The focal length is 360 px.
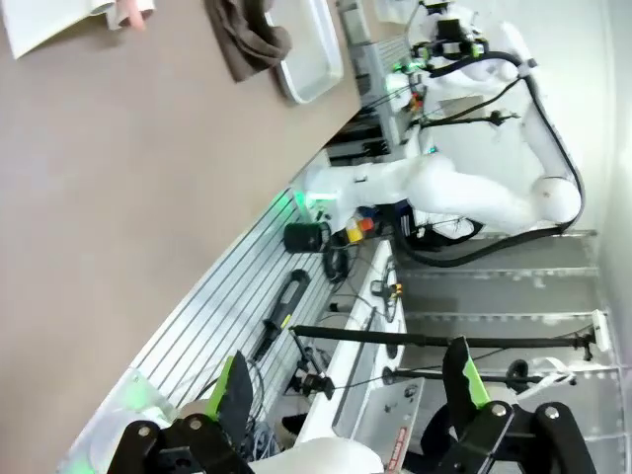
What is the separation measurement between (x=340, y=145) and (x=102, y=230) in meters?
1.948

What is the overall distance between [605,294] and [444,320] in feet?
5.699

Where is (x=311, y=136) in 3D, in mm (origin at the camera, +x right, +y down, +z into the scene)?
(-9, -222, 733)

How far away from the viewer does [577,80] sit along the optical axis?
2.536m

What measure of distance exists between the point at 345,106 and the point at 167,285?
2.253 ft

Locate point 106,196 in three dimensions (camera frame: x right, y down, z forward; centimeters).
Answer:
(-21.9, -4.8, 32.8)

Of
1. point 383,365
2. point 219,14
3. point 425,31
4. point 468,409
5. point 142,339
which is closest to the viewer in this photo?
point 468,409

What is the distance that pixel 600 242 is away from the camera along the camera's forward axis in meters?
3.087

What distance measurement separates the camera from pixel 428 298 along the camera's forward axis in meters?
3.521

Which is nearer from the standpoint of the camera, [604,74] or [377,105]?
[377,105]

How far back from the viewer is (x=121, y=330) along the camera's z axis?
1.123 feet

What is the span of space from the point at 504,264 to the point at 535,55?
2.214 metres

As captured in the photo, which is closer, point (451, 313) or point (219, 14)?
point (219, 14)

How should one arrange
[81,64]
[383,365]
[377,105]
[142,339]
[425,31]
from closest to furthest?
[81,64] < [142,339] < [425,31] < [383,365] < [377,105]

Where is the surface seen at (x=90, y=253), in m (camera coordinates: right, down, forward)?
(-0.227, 0.011, 0.312)

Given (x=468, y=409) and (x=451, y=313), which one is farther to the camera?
(x=451, y=313)

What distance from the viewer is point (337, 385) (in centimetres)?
95.0

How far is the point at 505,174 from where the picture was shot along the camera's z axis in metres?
3.324

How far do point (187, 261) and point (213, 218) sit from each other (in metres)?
0.076

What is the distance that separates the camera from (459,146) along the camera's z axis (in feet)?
11.011

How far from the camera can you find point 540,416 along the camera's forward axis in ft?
0.275

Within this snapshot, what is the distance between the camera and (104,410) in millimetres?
430

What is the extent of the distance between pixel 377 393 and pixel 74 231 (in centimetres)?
106.5
